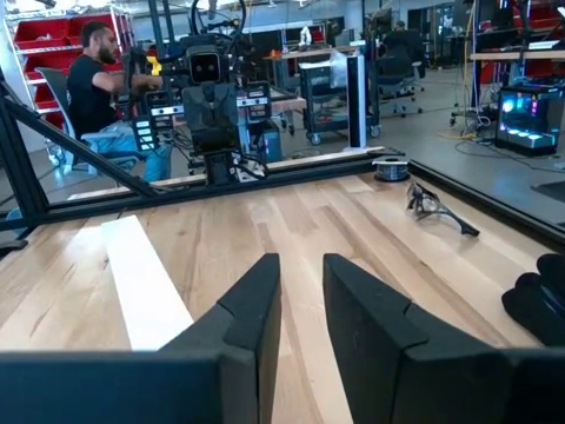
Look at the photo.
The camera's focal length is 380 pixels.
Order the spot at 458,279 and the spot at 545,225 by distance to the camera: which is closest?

spot at 458,279

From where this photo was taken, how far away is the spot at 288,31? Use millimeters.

3816

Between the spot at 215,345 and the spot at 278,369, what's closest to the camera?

spot at 215,345

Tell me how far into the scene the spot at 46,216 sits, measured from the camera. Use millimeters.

701

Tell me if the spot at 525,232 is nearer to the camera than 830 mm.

yes

